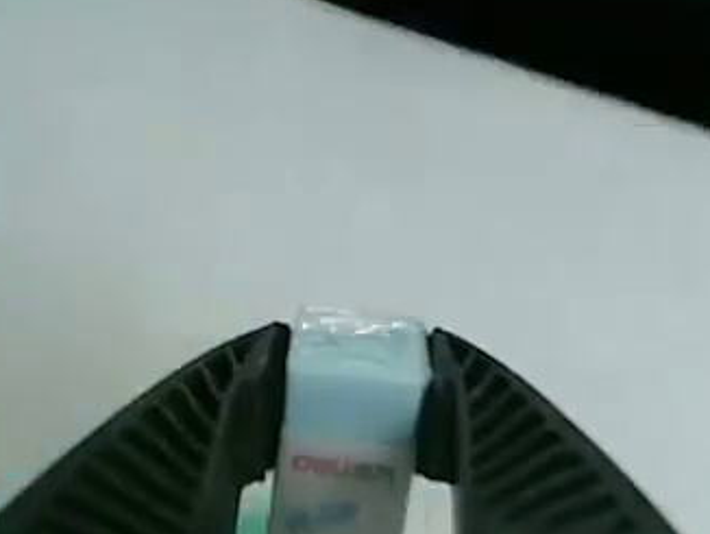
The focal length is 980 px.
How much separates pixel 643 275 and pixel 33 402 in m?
0.259

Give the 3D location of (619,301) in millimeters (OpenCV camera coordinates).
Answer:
(114, 15, 421)

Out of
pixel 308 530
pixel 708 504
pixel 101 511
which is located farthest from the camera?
pixel 708 504

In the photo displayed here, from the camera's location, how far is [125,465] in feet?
0.327

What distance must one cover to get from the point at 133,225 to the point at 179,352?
64 millimetres

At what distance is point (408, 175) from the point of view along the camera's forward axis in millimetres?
446

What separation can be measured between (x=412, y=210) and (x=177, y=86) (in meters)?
0.129

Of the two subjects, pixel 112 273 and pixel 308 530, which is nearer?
pixel 308 530

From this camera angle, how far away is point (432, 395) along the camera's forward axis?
122mm

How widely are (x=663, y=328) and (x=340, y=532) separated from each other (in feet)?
1.020

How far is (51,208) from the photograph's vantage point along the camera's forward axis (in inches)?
17.14

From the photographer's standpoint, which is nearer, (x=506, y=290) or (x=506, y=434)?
(x=506, y=434)

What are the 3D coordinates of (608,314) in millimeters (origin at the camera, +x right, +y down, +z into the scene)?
(108, 20, 418)

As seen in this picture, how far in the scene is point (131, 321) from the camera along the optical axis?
41.3cm

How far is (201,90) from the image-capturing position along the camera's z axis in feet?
1.520

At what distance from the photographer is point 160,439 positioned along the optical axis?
0.345ft

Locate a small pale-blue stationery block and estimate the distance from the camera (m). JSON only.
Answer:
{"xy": [349, 508], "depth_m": 0.133}

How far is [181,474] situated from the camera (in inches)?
3.88
